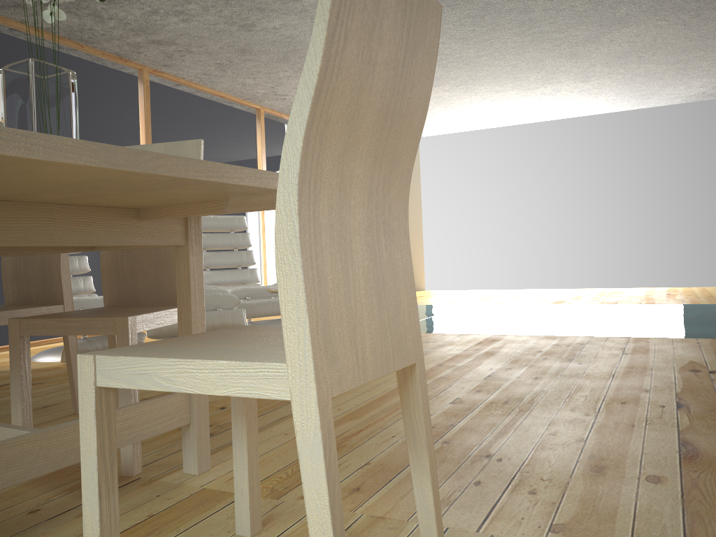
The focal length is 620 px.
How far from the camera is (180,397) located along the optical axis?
1.66m

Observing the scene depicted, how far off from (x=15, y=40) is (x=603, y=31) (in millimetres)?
4785

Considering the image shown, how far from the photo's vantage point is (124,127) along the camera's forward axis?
18.3 ft

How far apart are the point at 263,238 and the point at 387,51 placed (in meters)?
6.63

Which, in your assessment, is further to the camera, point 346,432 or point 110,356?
point 346,432

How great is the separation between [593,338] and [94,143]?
3.64 meters

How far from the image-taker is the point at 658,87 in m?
7.38

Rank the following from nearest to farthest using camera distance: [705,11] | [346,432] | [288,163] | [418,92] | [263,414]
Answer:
[288,163], [418,92], [346,432], [263,414], [705,11]

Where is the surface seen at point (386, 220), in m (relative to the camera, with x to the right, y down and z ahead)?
(0.05, -0.05, 1.05)

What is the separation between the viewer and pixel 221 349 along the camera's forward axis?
995 mm

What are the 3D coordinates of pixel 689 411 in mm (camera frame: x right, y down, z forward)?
(1142, 556, 2133)

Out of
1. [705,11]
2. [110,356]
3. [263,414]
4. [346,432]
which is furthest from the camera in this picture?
[705,11]

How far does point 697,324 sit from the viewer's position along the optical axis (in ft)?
14.4

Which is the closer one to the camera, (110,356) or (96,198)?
(110,356)

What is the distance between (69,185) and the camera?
107 cm

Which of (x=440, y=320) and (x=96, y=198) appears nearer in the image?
(x=96, y=198)

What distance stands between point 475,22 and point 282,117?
349 centimetres

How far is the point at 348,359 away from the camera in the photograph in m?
0.89

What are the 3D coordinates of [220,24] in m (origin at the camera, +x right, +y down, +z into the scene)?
(-1.08, -1.77, 4.87)

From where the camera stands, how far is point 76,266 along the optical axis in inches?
174

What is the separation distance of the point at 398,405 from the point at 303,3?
328cm

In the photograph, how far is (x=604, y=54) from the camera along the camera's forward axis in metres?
6.01

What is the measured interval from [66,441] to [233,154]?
5.89 m
